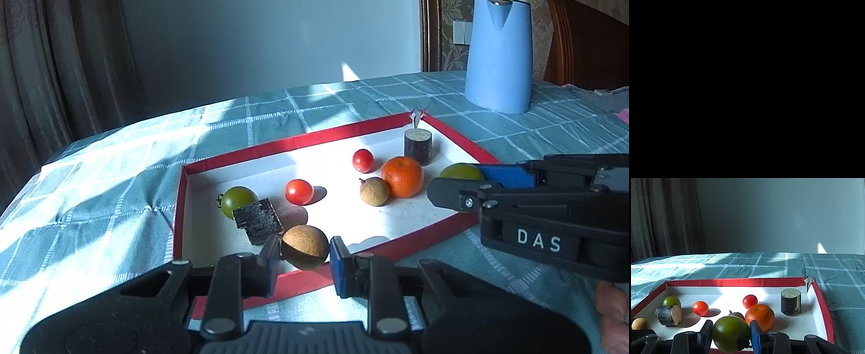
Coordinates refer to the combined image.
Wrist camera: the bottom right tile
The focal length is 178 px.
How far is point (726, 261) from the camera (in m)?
0.60
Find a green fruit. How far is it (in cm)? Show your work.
Pixel: (731, 334)
Opposite edges: (724, 316), (738, 351)
Apparent size = sqrt((738 - 724)^2 + (351 - 316)^2) = 38 px
Physical size ≈ 2.9 cm
Distance = focal length * physical size / apparent size = 178 * 2.9 / 38 = 13.6 cm
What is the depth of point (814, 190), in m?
0.86
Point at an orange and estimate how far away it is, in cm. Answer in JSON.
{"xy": [760, 316], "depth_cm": 24.3}
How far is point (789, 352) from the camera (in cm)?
7.3
